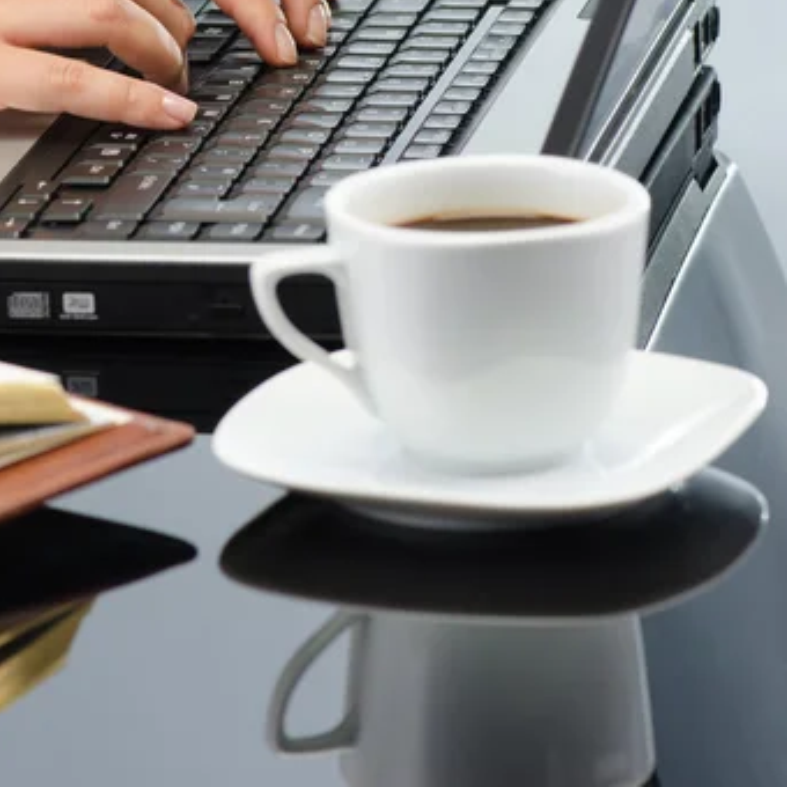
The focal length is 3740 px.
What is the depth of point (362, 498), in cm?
103.2
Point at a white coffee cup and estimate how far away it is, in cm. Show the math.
Pixel: (477, 304)
Endpoints: (255, 299), (635, 309)
Apparent size = √((635 - 255)² + (309 - 299)²) = 380 px
Real size ≈ 10.5 cm
Distance from the camera = focal length · real size / apparent size = 3740 · 10.5 / 380 = 103.3 cm
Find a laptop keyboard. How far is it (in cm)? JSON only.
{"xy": [281, 126], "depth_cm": 138.4}
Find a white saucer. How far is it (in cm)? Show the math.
Pixel: (408, 491)
Endpoints: (223, 459), (760, 413)
Apparent size = √((760 - 223)² + (459 - 413)²) = 539 px
Real size ≈ 15.2 cm
Distance from the camera = focal length · real size / apparent size = 3740 · 15.2 / 539 = 105.5 cm
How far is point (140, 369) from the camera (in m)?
1.198
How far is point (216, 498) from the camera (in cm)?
108.5
